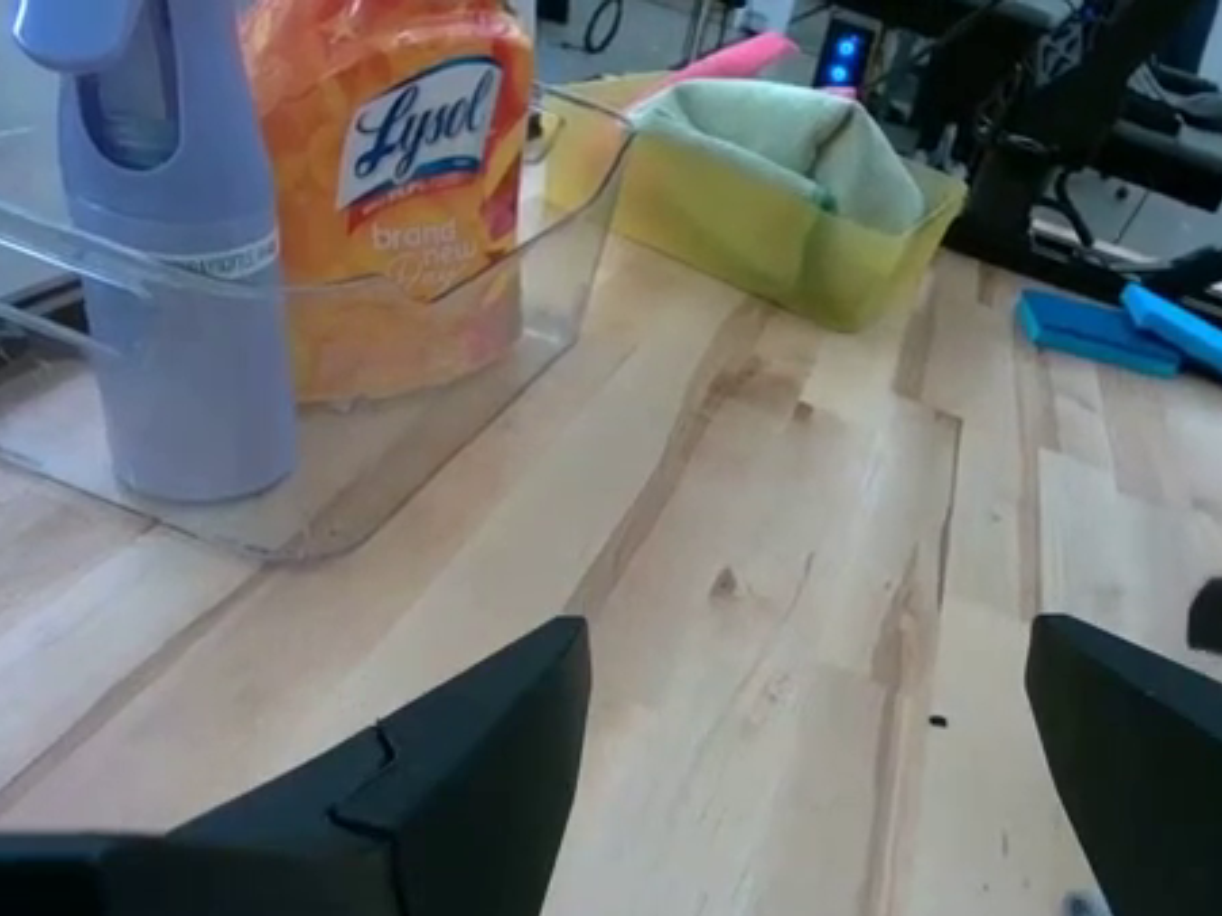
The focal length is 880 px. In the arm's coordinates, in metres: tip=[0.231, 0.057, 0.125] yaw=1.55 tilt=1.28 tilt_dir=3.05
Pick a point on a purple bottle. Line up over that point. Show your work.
Purple bottle: at (166, 166)
Where the gripper would land: below the image
Offset right in the image ≈ -0.161 m
Offset up in the image ≈ 0.161 m
Image right, in the arm's axes = (cos(yaw), sin(yaw)) = (cos(1.55), sin(1.55)) = (0.021, 1.000)
Image up, in the arm's axes = (-sin(yaw), cos(yaw)) = (-1.000, 0.021)
Move = offset right × image right + offset up × image up = -0.161 × (0.021, 1.000) + 0.161 × (-1.000, 0.021) = (-0.164, -0.158) m
Target = tip + move = (0.231, 0.057) + (-0.164, -0.158) = (0.067, -0.101) m
Length of the move = √((-0.164)² + (-0.158)²) = 0.228 m
Lined up already (within 0.02 m)? 0.228 ≥ 0.02, so no
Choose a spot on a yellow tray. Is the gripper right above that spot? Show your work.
Yellow tray: at (833, 269)
Where the gripper would land: below the image
Offset right in the image ≈ 0.071 m
Offset up in the image ≈ 0.417 m
Image right, in the arm's axes = (cos(yaw), sin(yaw)) = (cos(1.55), sin(1.55)) = (0.021, 1.000)
Image up, in the arm's axes = (-sin(yaw), cos(yaw)) = (-1.000, 0.021)
Move = offset right × image right + offset up × image up = 0.071 × (0.021, 1.000) + 0.417 × (-1.000, 0.021) = (-0.416, 0.080) m
Target = tip + move = (0.231, 0.057) + (-0.416, 0.080) = (-0.185, 0.137) m
Length of the move = √((-0.416)² + 0.080²) = 0.424 m
Lined up (within 0.02 m)? 0.424 ≥ 0.02, so no
